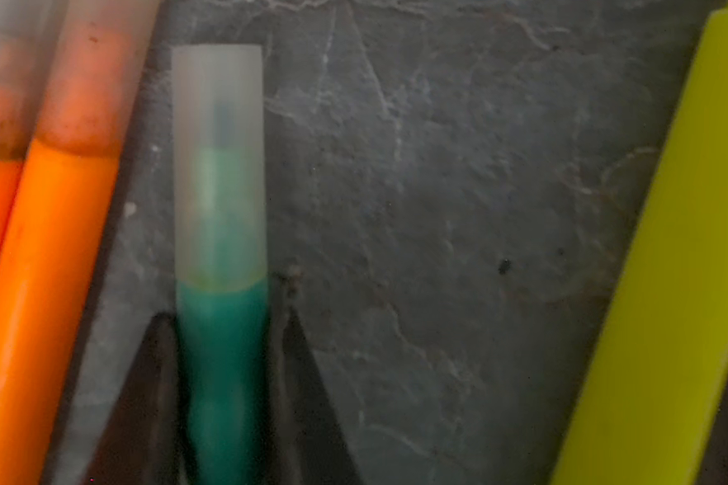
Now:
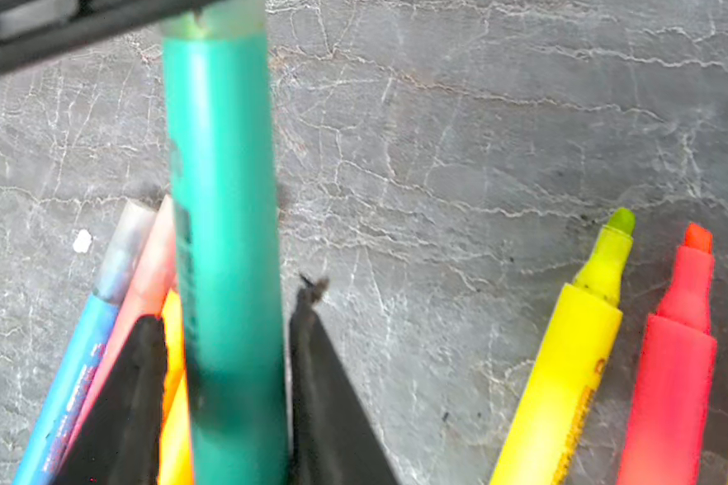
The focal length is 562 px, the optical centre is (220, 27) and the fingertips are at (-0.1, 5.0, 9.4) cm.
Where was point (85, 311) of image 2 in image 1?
out of view
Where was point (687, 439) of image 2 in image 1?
out of view
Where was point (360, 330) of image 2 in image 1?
[345, 151]
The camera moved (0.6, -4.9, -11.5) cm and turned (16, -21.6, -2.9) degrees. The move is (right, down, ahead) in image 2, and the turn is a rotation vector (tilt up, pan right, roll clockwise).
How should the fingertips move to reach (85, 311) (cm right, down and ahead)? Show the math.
In image 1: out of view, so can't triangulate
Estimated depth ≈ 21.8 cm
Right of the camera ≈ -5.3 cm
Down from the camera ≈ 10.4 cm
Offset = (right, down, depth) - fingertips = (-5.3, 10.4, 21.8) - (-0.1, 5.0, 9.4) = (-5.2, 5.4, 12.4) cm
Would the fingertips close on that exact spot? no
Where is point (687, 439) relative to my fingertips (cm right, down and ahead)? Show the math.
In image 1: out of view, so can't triangulate
Estimated depth ≈ 14.1 cm
Right of the camera ≈ 11.7 cm
Down from the camera ≈ 9.8 cm
Offset = (right, down, depth) - fingertips = (11.7, 9.8, 14.1) - (-0.1, 5.0, 9.4) = (11.8, 4.8, 4.7) cm
Would the fingertips close on that exact spot? no
